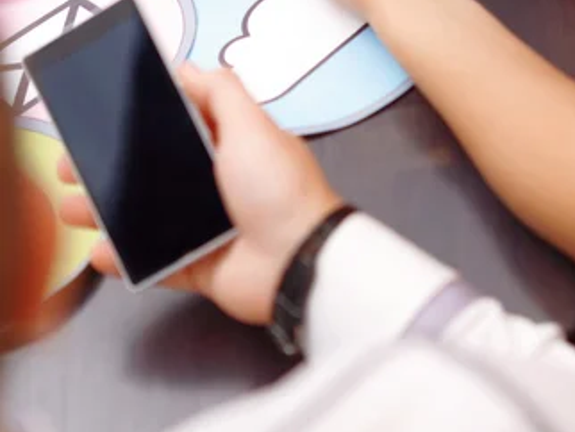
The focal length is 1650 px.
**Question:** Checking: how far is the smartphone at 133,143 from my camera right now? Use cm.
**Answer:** Around 88.3 centimetres.

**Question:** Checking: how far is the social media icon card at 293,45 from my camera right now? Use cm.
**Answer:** Around 98.4 centimetres.

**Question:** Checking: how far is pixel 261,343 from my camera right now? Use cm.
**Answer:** Around 85.4 centimetres.

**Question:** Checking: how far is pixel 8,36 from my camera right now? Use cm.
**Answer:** Around 102.8 centimetres.

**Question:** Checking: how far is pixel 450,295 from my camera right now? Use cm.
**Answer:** Around 82.9 centimetres.

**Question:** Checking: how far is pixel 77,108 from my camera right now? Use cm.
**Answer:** Around 88.7 centimetres.

